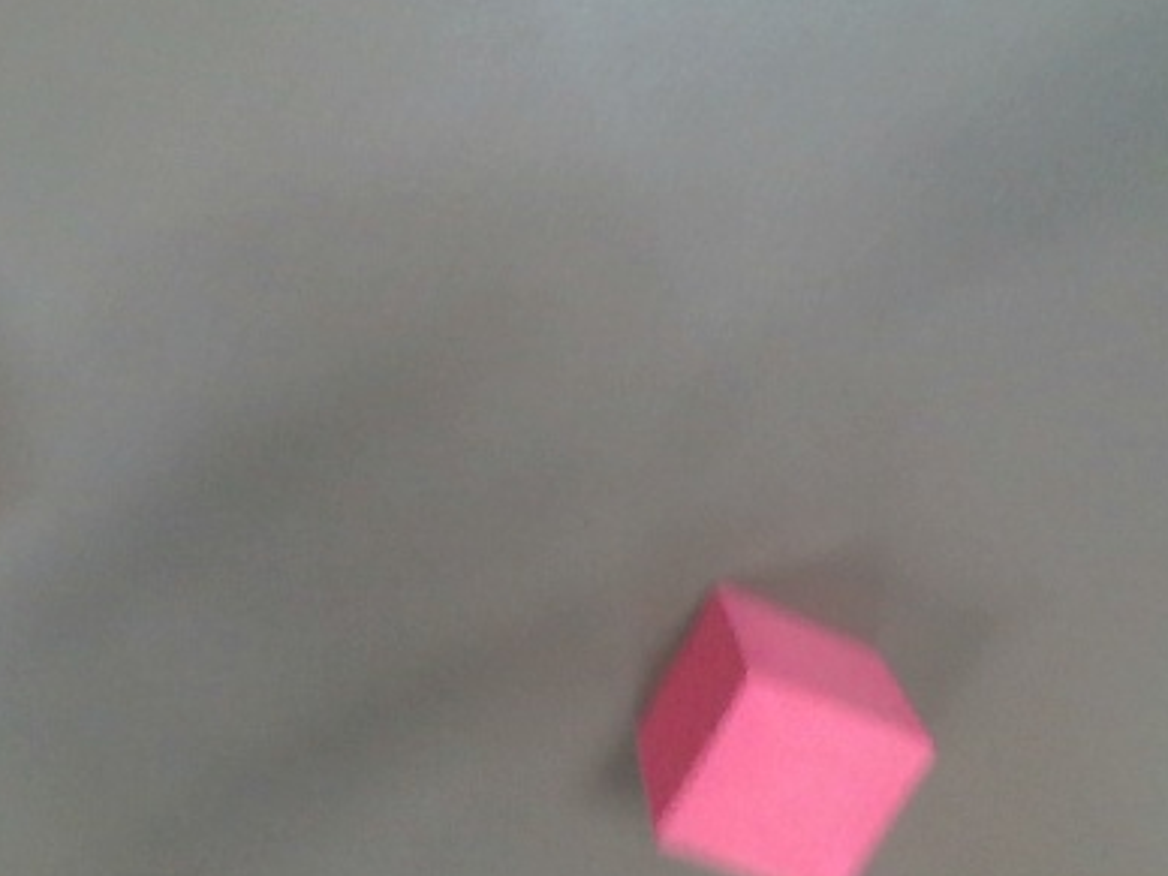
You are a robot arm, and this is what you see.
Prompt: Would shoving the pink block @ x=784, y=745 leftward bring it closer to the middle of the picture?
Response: yes

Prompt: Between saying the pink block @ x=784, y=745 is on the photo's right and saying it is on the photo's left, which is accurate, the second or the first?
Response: the first

